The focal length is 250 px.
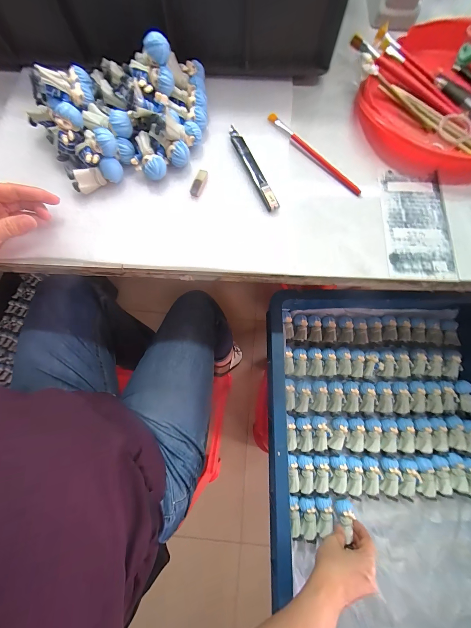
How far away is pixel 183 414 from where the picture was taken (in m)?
0.415

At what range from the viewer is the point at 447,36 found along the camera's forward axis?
371 mm

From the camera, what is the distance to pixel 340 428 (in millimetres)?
441

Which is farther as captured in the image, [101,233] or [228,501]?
[228,501]

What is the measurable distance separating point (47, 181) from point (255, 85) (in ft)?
1.066

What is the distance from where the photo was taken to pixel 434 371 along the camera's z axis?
46.7cm

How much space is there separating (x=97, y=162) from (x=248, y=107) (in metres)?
0.226

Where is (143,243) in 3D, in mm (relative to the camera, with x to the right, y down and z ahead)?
(-111, -85, 295)

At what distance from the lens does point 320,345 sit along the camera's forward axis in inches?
19.44

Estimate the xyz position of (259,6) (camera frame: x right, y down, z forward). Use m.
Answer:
(0.032, -0.397, 0.317)

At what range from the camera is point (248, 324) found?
41.62 inches

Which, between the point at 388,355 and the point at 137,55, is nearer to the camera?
the point at 137,55

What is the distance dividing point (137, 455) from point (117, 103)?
0.455 meters

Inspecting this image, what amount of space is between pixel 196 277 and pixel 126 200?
0.134m

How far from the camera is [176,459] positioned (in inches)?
15.40

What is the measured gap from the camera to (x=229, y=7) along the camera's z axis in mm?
318

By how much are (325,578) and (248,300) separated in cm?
83.6

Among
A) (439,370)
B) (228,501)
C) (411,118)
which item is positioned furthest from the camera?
(228,501)

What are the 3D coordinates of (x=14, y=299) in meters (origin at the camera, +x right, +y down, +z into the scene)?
(-0.917, -0.060, 1.015)

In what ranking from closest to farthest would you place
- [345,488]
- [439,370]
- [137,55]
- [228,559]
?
[137,55] < [345,488] < [439,370] < [228,559]

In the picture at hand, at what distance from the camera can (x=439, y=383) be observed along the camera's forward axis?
47.9cm

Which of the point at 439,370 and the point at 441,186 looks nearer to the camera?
the point at 441,186

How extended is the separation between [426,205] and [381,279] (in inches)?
4.91
